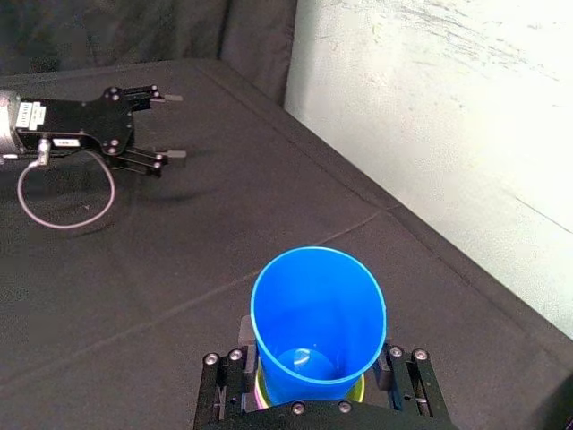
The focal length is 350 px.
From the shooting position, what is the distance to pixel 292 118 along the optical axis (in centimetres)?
62.7

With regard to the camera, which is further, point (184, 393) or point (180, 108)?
point (180, 108)

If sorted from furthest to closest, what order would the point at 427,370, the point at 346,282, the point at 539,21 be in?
1. the point at 539,21
2. the point at 346,282
3. the point at 427,370

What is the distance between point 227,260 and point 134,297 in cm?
9.8

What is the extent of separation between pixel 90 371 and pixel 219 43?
709mm

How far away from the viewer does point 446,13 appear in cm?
61.1

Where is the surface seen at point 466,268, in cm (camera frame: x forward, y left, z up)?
(40.5, -20.3, -5.5)

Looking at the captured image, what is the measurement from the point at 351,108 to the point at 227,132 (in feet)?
1.410

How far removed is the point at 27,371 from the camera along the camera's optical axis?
0.274 meters

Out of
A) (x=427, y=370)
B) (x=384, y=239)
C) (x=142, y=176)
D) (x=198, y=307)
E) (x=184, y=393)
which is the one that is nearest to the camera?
(x=427, y=370)

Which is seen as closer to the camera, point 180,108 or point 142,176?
point 142,176

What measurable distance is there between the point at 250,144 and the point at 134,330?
1.082 feet

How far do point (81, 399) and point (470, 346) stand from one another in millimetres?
337

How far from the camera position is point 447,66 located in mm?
639

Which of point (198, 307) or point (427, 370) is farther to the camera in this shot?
point (198, 307)

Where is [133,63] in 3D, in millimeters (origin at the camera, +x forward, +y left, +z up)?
(714, 319, 322)

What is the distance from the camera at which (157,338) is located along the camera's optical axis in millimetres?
305

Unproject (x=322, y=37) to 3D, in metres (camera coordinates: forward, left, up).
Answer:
(0.893, -0.083, 0.468)

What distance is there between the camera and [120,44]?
68.0 centimetres

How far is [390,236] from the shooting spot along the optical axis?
0.430 metres

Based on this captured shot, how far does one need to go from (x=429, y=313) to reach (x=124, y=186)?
386 mm

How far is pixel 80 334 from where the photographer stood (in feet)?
0.984

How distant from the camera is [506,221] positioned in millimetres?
629
